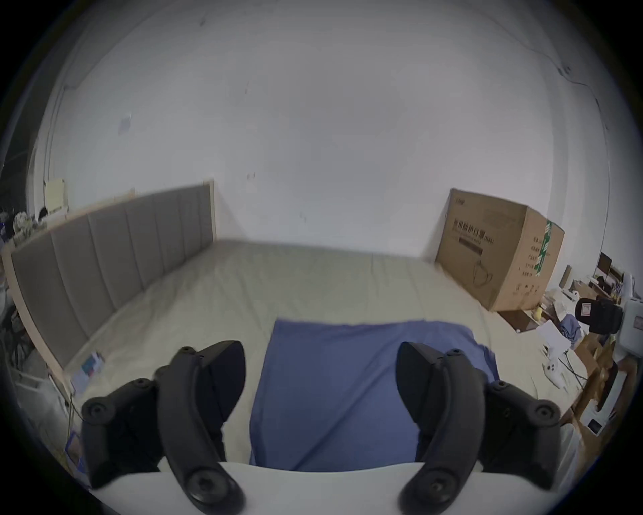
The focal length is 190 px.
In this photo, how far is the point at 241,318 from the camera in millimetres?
515

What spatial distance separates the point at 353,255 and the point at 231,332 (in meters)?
0.782

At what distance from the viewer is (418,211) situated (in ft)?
3.519

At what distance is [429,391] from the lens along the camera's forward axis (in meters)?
0.062

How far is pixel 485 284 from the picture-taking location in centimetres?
68.0

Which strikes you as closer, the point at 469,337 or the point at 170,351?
the point at 170,351

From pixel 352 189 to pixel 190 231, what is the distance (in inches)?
36.31

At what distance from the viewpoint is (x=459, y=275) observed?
0.899 metres

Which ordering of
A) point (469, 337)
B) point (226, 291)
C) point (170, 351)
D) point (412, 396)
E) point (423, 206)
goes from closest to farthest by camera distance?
1. point (412, 396)
2. point (170, 351)
3. point (469, 337)
4. point (226, 291)
5. point (423, 206)

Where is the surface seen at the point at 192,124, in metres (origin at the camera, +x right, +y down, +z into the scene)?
(-0.845, -0.874, 0.853)

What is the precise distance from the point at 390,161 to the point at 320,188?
0.437 m

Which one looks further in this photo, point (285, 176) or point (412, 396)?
point (285, 176)

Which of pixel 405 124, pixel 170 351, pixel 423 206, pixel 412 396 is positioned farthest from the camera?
pixel 423 206

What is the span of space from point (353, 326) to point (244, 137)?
1128 mm

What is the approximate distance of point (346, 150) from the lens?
94.9cm

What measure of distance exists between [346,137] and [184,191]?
0.902 meters

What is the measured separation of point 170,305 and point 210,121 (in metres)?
1.091

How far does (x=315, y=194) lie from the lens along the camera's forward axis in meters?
1.056

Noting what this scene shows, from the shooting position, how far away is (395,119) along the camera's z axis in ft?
2.803

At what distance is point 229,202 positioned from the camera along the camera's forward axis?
3.522ft

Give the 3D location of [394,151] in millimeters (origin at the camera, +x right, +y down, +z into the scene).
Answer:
(415, -617, 936)

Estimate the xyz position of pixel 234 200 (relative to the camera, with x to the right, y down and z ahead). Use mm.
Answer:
(-544, -358, 1072)

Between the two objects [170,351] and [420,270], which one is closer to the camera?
[170,351]
